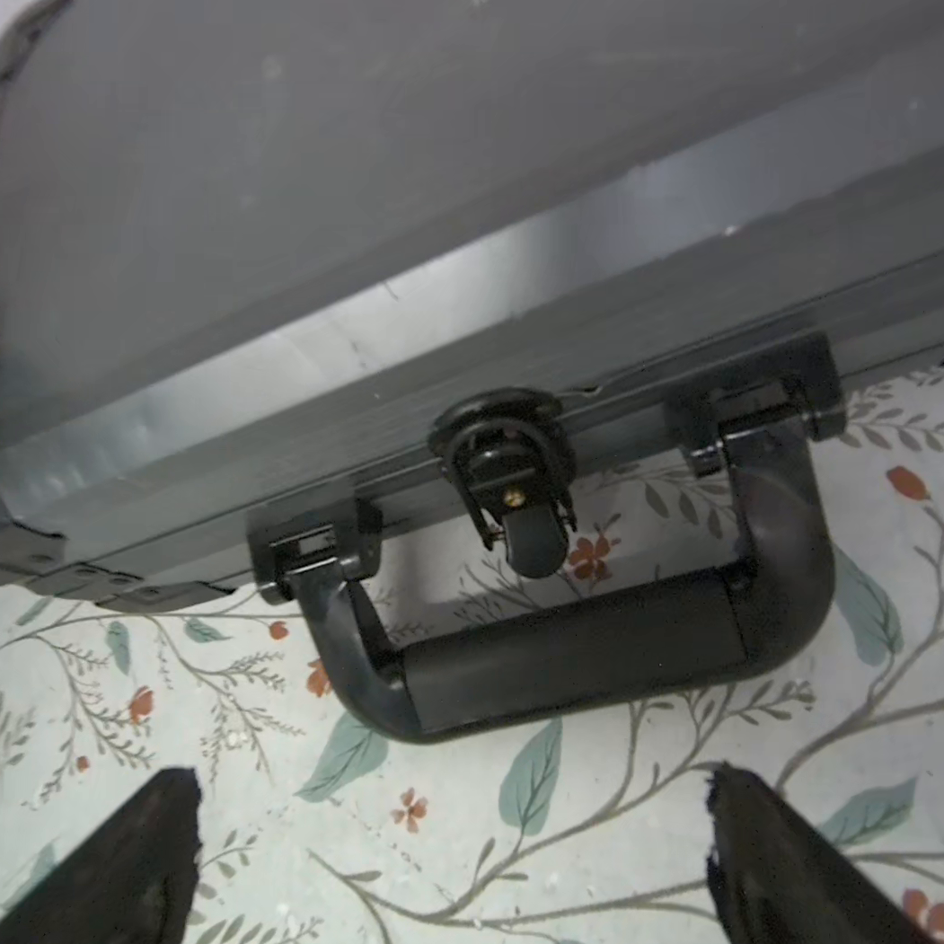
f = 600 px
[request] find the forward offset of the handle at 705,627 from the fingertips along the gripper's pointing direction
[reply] 5.4 cm more.
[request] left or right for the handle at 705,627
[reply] That's right.
